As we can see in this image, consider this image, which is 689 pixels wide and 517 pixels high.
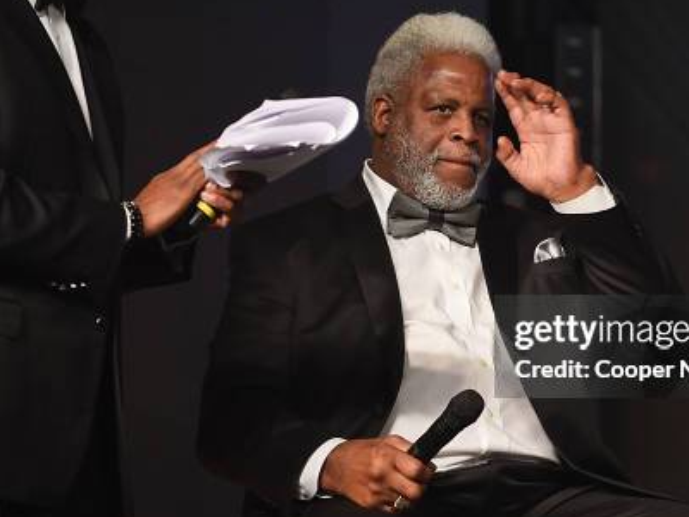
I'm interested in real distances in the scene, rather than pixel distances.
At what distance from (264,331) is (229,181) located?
86 cm

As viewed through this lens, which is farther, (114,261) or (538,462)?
(538,462)

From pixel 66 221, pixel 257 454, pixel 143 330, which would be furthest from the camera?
pixel 143 330

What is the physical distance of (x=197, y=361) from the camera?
21.1 ft

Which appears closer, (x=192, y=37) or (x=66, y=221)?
(x=66, y=221)

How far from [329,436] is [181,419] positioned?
1.39m

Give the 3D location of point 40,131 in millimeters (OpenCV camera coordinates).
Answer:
(-430, -179, 4355)

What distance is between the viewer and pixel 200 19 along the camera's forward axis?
21.1 ft

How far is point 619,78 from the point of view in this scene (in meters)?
7.03

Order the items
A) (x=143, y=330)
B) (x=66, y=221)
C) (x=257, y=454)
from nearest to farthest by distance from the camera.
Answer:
(x=66, y=221) < (x=257, y=454) < (x=143, y=330)

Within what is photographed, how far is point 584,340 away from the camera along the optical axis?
5.99 meters

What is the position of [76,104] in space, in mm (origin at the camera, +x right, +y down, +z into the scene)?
(-391, -225, 4498)

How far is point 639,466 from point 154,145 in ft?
4.92

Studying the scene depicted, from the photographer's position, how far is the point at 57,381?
4.27 metres

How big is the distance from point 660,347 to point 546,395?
0.87 m

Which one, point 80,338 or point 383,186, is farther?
point 383,186

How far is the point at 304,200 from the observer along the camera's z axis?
6.22 metres

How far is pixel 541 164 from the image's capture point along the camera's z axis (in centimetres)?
571

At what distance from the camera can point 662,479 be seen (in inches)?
278

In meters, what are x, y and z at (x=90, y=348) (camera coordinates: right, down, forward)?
(-0.36, 0.13, 4.34)

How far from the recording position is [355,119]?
454 centimetres

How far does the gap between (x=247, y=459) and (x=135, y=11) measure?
5.21 ft

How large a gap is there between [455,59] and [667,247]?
1392 mm
